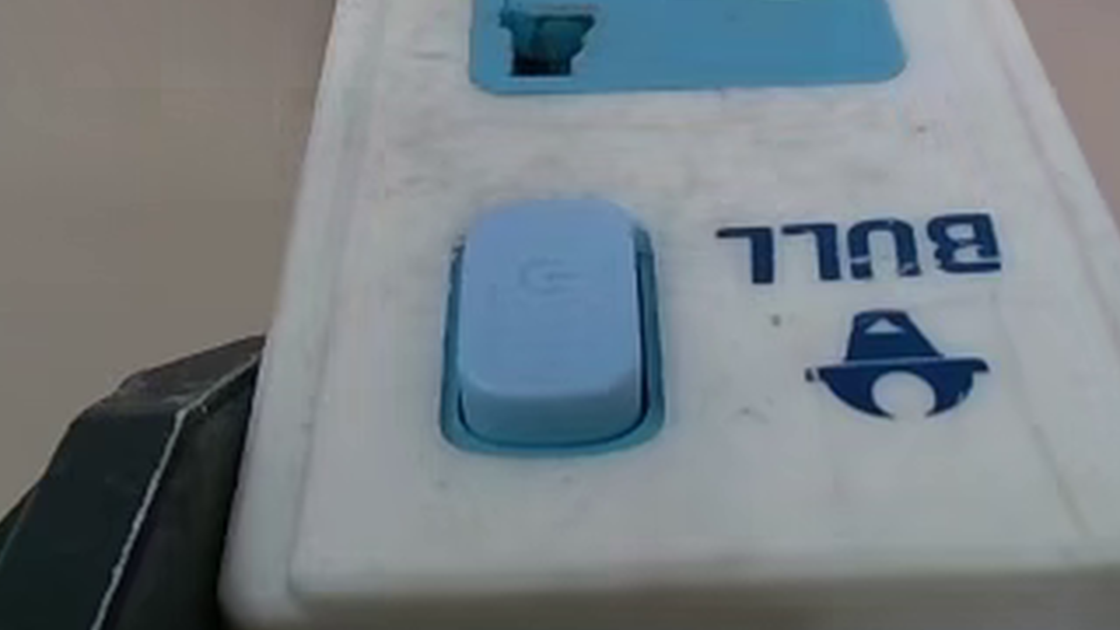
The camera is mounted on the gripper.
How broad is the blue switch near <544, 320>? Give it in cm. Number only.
1.1
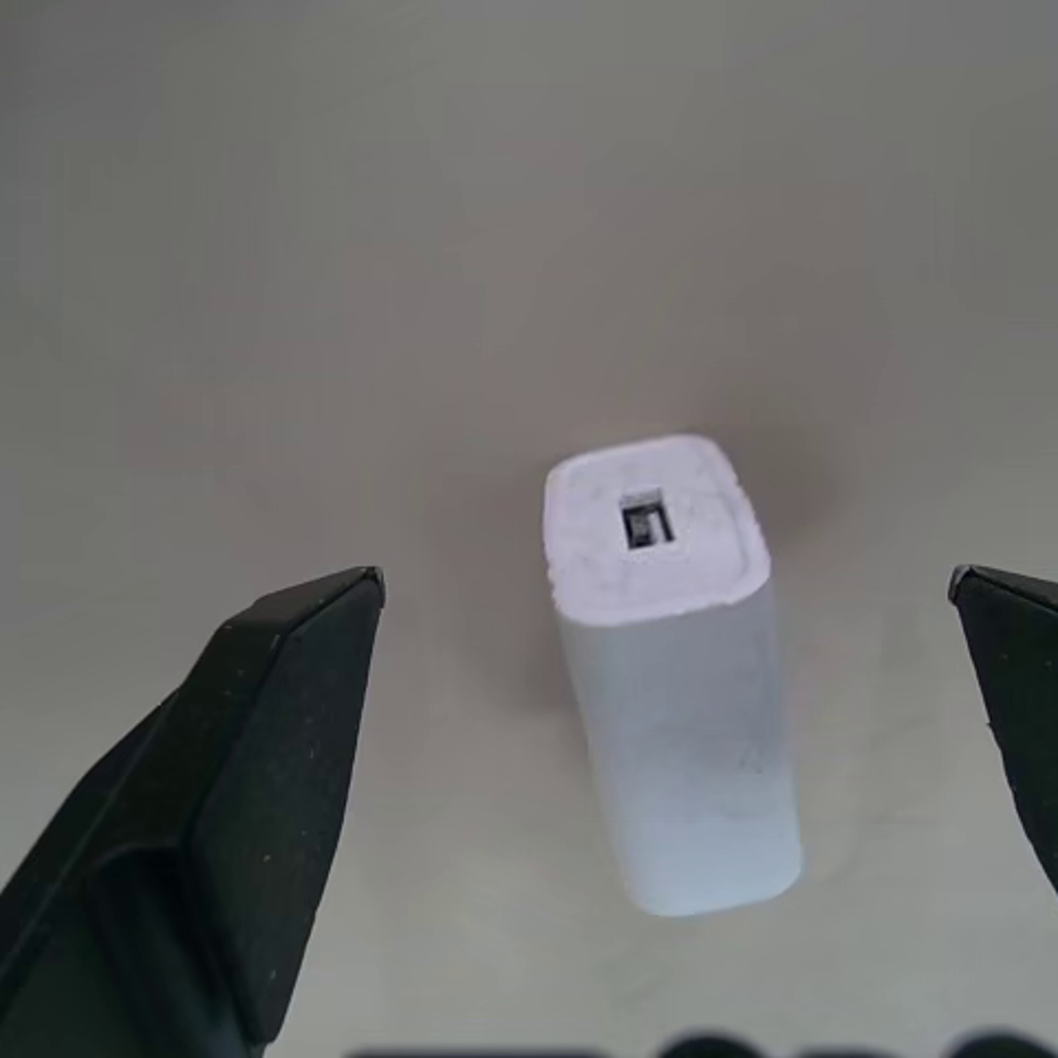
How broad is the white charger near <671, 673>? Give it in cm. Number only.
2.3
